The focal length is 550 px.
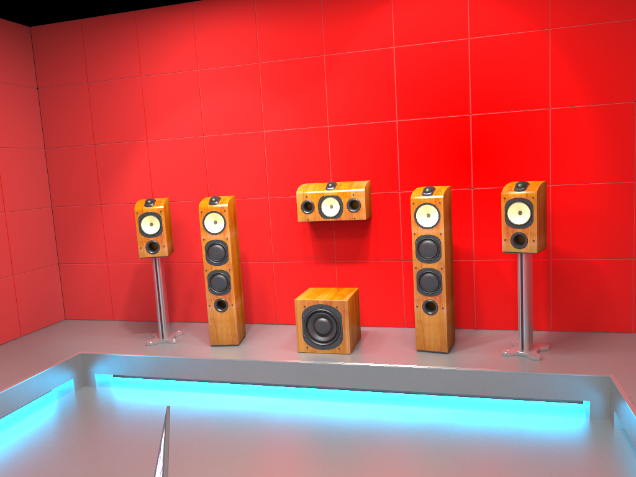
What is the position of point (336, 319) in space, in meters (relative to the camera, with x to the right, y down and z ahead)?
(0.12, 0.52, 3.53)

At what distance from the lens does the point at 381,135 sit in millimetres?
3911

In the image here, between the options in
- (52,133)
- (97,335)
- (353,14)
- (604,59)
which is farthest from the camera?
(52,133)

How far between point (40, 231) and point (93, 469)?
250cm

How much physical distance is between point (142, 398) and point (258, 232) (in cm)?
145

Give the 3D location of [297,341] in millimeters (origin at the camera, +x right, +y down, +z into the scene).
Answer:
(-138, 680, 3642)

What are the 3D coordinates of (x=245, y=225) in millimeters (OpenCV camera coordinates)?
(-569, -104, 4293)

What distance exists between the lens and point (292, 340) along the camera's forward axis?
391 cm

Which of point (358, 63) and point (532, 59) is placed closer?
point (532, 59)

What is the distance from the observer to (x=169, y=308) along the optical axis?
458 cm

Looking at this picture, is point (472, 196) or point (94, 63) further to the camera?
point (94, 63)

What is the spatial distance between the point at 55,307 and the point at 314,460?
121 inches

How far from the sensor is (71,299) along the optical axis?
15.9ft

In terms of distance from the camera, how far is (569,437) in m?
2.85

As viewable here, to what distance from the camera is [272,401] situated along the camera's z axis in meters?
3.50

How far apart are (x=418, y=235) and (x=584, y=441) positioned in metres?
1.42

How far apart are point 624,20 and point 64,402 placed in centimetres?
435

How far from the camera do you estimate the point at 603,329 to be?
3.69 metres

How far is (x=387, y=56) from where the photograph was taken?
3823 mm

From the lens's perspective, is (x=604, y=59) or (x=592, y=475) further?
(x=604, y=59)

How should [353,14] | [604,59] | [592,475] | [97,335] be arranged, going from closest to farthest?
[592,475]
[604,59]
[353,14]
[97,335]

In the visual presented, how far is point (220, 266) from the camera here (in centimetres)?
379

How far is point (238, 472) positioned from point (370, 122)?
2.44m
